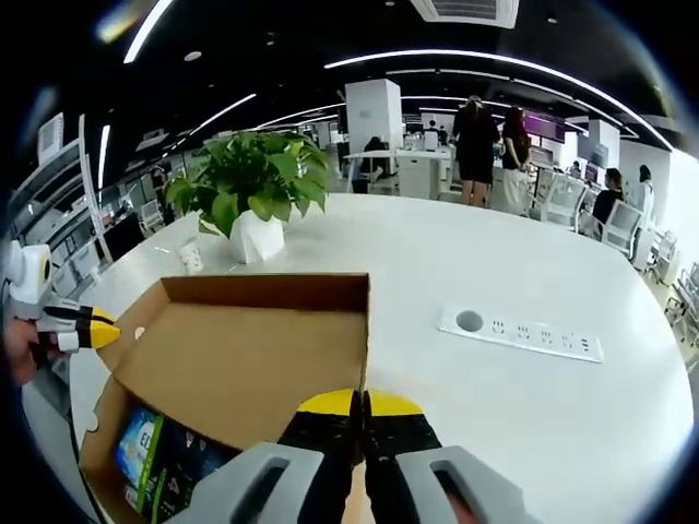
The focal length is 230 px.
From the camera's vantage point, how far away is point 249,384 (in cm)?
15.5

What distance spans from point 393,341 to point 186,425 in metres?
0.25

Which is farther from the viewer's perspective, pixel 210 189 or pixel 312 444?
pixel 210 189

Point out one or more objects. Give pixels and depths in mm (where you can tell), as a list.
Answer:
- wide white table [568, 415]
- power strip [522, 331]: 271 mm
- potted plant [251, 186]: 374 mm

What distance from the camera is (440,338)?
285 millimetres

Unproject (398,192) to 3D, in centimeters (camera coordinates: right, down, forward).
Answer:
(66.0, -149.1, 363.2)

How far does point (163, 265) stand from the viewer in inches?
22.34

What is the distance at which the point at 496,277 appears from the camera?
0.38 m

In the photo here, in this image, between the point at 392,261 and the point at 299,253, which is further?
the point at 299,253

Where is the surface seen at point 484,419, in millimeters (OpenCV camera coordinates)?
(132, 145, 185)

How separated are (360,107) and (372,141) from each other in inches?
37.57

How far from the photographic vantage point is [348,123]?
175.03 inches

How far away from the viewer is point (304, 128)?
485.7 cm

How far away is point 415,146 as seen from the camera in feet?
14.15

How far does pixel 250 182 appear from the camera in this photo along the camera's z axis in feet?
1.21

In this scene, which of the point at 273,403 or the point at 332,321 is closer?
the point at 273,403

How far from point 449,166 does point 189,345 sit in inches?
134.48

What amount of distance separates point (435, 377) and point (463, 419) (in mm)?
63
